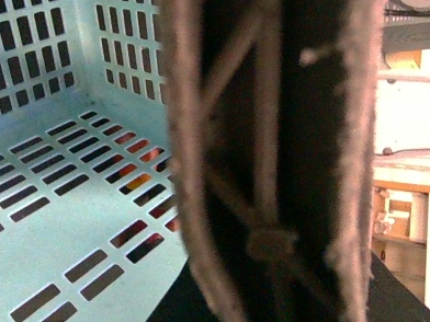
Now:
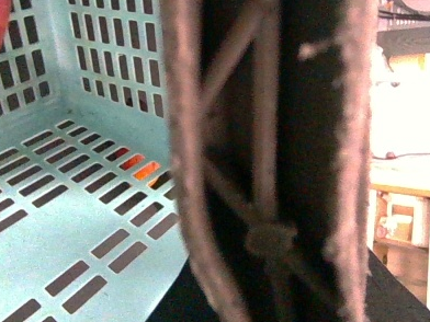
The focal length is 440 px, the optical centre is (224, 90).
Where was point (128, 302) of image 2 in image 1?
on the gripper
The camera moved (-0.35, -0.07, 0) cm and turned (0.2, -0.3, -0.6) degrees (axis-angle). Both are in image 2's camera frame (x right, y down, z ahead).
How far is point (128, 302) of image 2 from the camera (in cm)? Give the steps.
Same point in image 1: it moves with the camera, so can't triangulate
Depth by eye ≈ 6.2 cm
